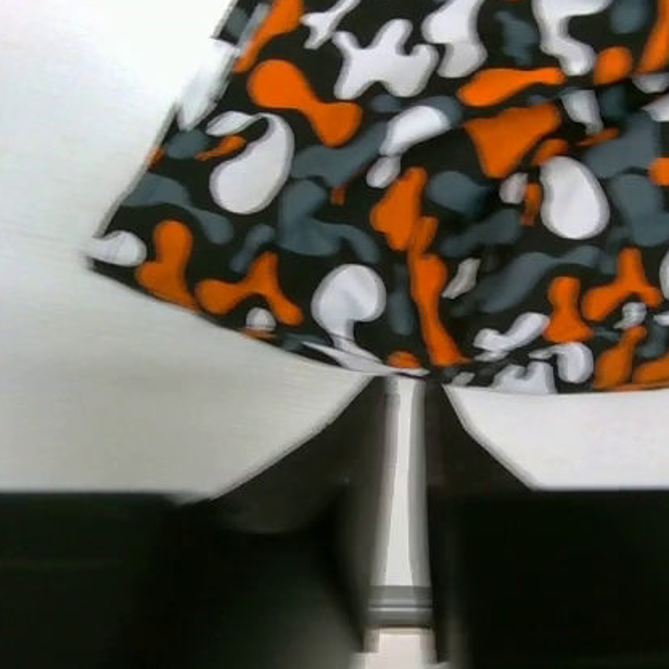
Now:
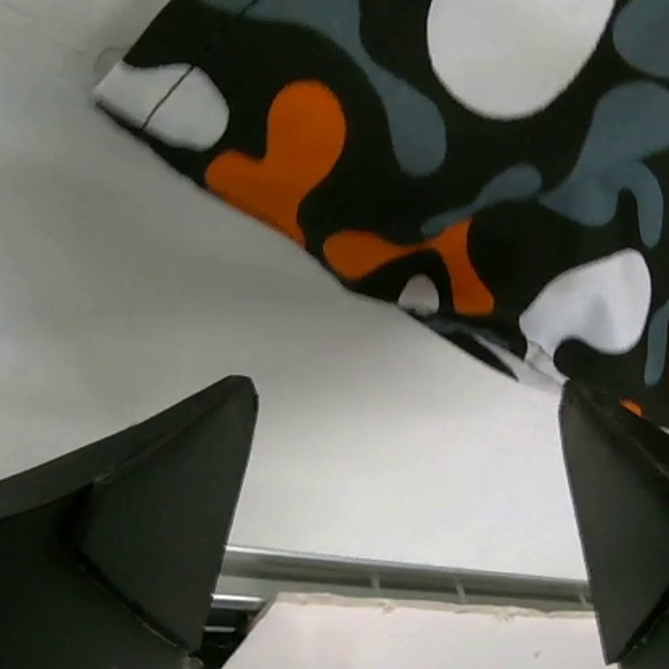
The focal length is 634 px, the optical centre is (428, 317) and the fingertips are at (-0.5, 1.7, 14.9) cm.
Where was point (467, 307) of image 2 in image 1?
[287, 320]
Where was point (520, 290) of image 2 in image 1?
[306, 299]
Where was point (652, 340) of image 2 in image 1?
[395, 312]
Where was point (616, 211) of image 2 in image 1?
[340, 248]
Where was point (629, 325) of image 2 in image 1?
[370, 302]
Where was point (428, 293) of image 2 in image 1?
[264, 318]
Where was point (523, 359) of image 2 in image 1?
[337, 348]
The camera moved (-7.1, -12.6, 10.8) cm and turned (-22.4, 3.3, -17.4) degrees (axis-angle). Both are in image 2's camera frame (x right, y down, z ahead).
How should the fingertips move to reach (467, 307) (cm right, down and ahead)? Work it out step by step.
Match in image 1: (287, 320)
Lens distortion: small
Without the rotation = (287, 320) rotated by (22.4, -3.3, 17.4) degrees = (280, 6)
Parallax in y = 6 - 307 = -301 px
Pixels from centre = 6 - 317 = -311 px
Depth = (focal length · move down - pixels from centre · move ahead) / parallax = (634 · (-12.6) - (-311) · 10.8) / (-301) = (-7988.4 - (-3358.8)) / (-301) = -4629.6 / (-301) = 15.4 cm
Right of the camera = (x - centre x) · depth / focal length = (467 - 428) · 15.4 / 634 = 0.9 cm
Down from the camera = (y - centre y) · depth / focal length = (307 - 317) · 15.4 / 634 = -0.2 cm
From the fingertips = (right, down, depth) - fingertips = (0.9, -0.2, 15.4) - (-0.5, 1.7, 14.9) = (1.4, -1.9, 0.5) cm
Would the fingertips close on that exact spot? no
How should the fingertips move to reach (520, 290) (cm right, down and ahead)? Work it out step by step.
Match in image 1: (306, 299)
Lens distortion: small
Without the rotation = (306, 299) rotated by (22.4, -3.3, 17.4) degrees = (306, -12)
Parallax in y = -12 - 290 = -302 px
Pixels from centre = -12 - 317 = -329 px
Depth = (focal length · move down - pixels from centre · move ahead) / parallax = (634 · (-12.6) - (-329) · 10.8) / (-302) = (-7988.4 - (-3553.2)) / (-302) = -4435.2 / (-302) = 14.7 cm
Right of the camera = (x - centre x) · depth / focal length = (520 - 428) · 14.7 / 634 = 2.1 cm
Down from the camera = (y - centre y) · depth / focal length = (290 - 317) · 14.7 / 634 = -0.6 cm
From the fingertips = (right, down, depth) - fingertips = (2.1, -0.6, 14.7) - (-0.5, 1.7, 14.9) = (2.6, -2.3, -0.2) cm
Would the fingertips close on that exact spot? no
